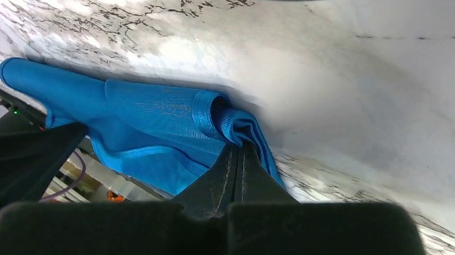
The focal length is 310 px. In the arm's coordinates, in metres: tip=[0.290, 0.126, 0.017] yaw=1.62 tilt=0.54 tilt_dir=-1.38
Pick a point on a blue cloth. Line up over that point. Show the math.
Blue cloth: at (161, 135)
Spot straight below the gripper: (246, 139)
Gap right in the image ~ -0.046 m
Gap up in the image ~ -0.013 m
Image right, in the arm's axes = (cos(yaw), sin(yaw)) = (cos(1.62), sin(1.62)) = (-0.049, 0.999)
Image up, in the arm's axes = (-sin(yaw), cos(yaw)) = (-0.999, -0.049)
Move = gap right * image right + gap up * image up = -0.046 * (-0.049, 0.999) + (-0.013) * (-0.999, -0.049) = (0.015, -0.045) m
New position = tip + move = (0.290, 0.126) + (0.015, -0.045) = (0.305, 0.081) m
Length of the move = sqrt(0.015**2 + (-0.045)**2) = 0.047 m
Lined up already (within 0.02 m)? 0.047 >= 0.02, so no
